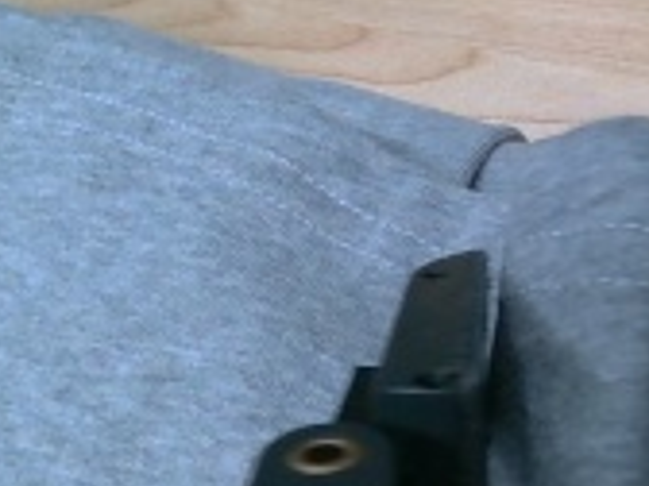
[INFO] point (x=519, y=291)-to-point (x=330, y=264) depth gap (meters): 0.02
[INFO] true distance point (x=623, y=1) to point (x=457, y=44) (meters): 0.04
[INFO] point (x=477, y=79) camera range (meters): 0.19
